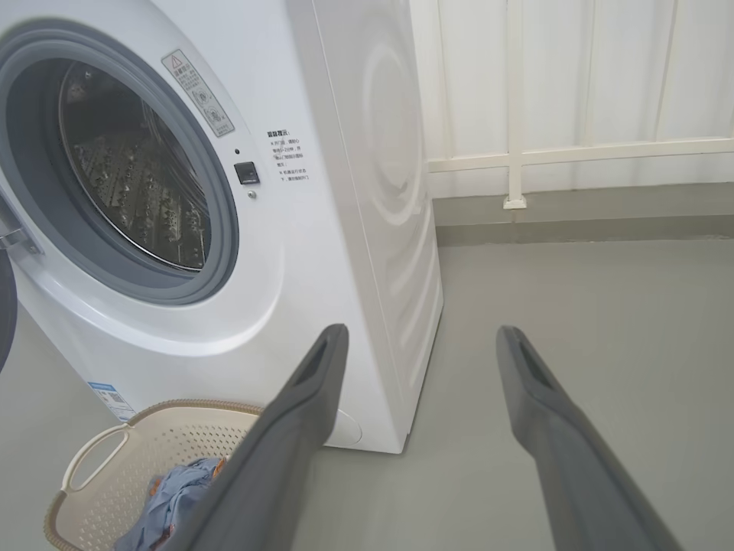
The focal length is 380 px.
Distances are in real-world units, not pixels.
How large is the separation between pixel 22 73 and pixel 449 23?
33.92 inches

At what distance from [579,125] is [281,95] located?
3.034 feet

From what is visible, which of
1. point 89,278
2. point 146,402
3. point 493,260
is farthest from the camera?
point 493,260

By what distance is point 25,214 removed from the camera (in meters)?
0.518

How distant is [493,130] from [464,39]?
238mm

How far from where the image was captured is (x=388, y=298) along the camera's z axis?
19.28 inches

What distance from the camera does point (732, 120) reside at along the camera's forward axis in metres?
0.815

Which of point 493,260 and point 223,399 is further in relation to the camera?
point 493,260

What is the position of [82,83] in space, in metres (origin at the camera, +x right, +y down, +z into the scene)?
(-0.364, -0.247, 0.506)

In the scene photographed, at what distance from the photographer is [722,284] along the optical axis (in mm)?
698

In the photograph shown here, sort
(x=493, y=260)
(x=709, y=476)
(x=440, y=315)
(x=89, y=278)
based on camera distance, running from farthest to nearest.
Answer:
(x=493, y=260) → (x=440, y=315) → (x=89, y=278) → (x=709, y=476)

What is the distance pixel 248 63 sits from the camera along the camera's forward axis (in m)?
0.308

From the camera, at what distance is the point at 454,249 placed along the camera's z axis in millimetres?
1078

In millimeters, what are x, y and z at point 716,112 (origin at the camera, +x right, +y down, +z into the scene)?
(871, -409, 820)

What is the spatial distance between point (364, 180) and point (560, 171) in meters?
0.898

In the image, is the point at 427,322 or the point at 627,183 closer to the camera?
the point at 427,322

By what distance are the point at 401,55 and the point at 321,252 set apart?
0.331m

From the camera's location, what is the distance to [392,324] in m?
0.502

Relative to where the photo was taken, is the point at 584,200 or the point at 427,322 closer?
the point at 427,322

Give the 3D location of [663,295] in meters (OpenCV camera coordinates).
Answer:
(0.621, 0.043, 0.718)

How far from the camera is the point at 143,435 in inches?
22.99

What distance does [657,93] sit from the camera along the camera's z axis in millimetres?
843

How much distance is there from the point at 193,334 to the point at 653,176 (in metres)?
1.207
